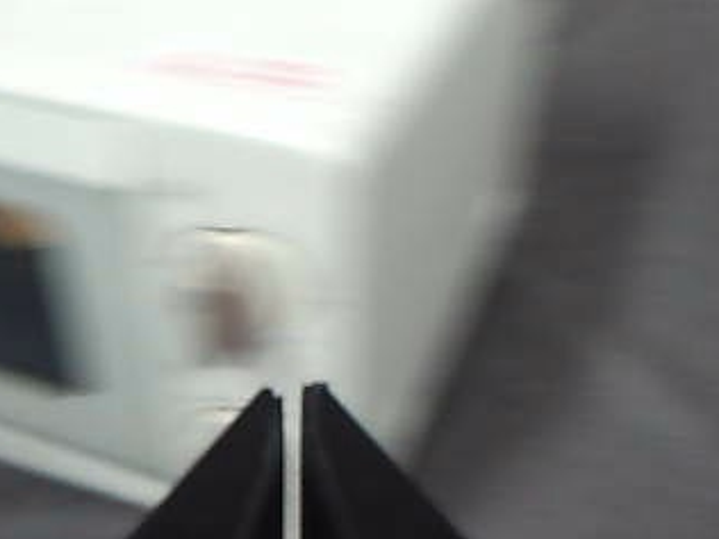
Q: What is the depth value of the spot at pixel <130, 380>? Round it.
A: 33 cm
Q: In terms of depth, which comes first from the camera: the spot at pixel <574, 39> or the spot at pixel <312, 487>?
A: the spot at pixel <312, 487>
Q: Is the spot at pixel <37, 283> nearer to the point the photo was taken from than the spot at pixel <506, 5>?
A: yes
